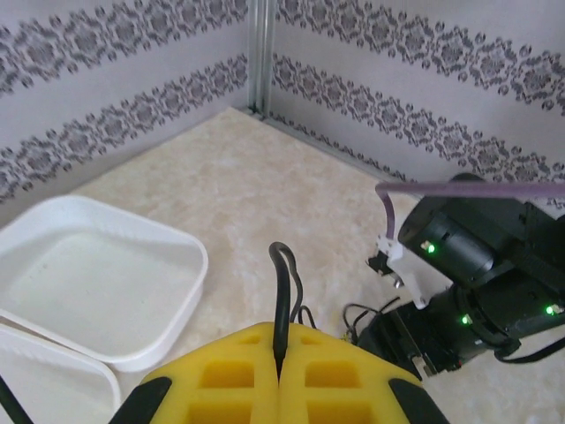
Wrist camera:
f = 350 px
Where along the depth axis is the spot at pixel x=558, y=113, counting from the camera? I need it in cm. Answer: That's 47.5 centimetres.
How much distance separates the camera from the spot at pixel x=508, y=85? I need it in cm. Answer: It's about 49.3 centimetres away.
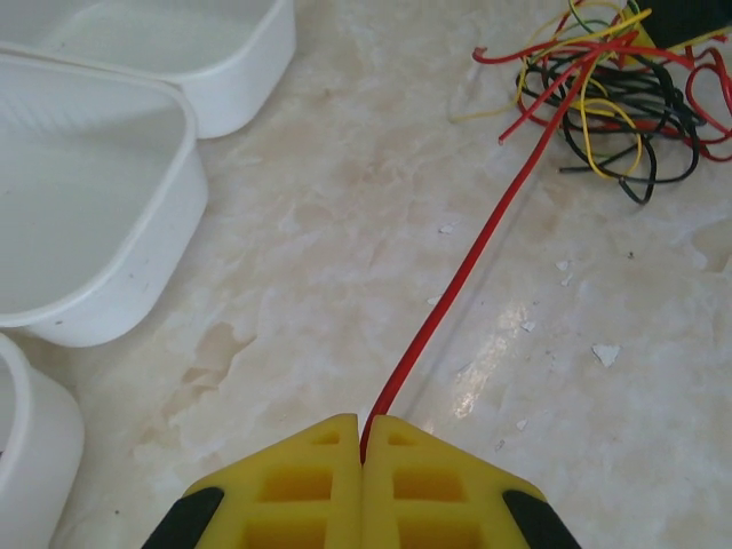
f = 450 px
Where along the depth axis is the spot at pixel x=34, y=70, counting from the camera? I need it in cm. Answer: That's 28.1 centimetres.
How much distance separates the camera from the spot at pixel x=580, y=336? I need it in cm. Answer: It's about 24.9 centimetres away.
